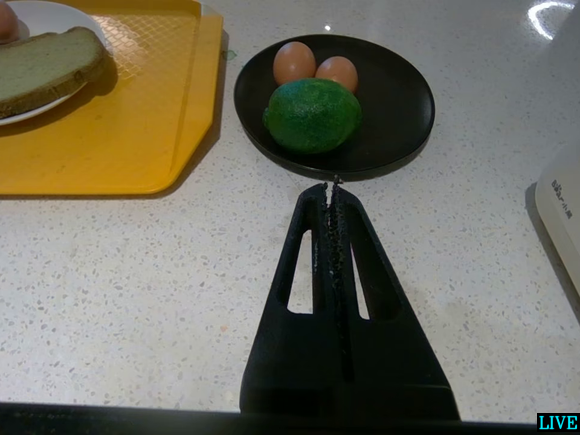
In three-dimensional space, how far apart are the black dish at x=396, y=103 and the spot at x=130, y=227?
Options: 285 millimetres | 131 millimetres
285 millimetres
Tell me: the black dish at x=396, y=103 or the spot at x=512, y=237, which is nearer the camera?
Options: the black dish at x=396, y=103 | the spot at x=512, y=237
the spot at x=512, y=237
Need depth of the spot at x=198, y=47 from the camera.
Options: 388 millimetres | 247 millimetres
388 millimetres
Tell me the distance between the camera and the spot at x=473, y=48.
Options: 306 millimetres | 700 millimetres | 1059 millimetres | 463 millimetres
463 millimetres
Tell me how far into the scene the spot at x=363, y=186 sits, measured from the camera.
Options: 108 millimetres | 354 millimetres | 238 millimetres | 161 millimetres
354 millimetres
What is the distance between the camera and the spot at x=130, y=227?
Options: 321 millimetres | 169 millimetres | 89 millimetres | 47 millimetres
321 millimetres
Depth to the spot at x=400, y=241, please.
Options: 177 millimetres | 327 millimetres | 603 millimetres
327 millimetres
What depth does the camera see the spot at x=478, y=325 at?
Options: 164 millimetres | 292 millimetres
292 millimetres
